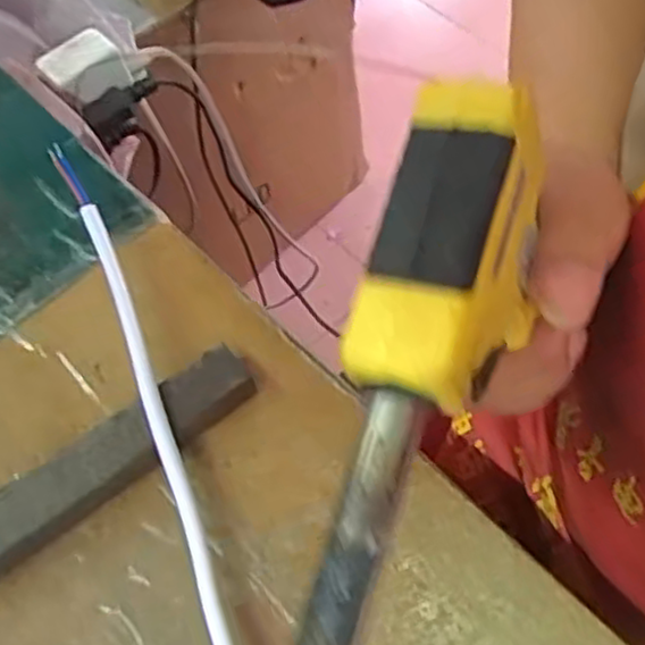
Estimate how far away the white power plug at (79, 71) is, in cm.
48.3
